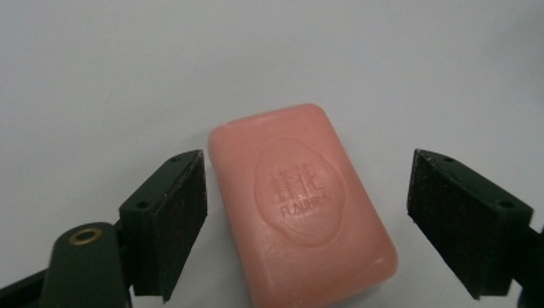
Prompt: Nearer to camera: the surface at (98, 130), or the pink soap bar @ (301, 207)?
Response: The pink soap bar @ (301, 207)

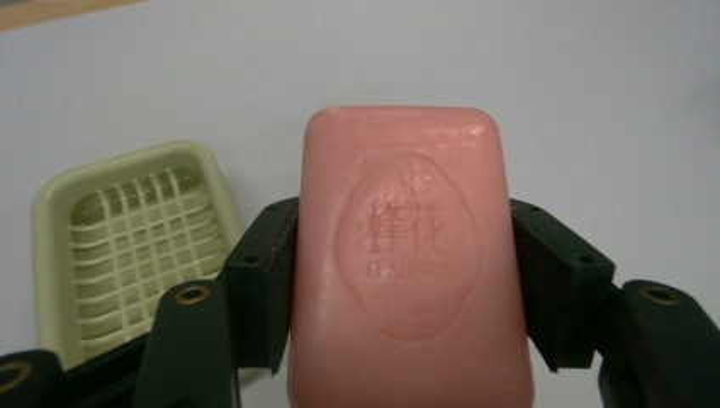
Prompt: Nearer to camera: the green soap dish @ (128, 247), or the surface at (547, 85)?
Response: The green soap dish @ (128, 247)

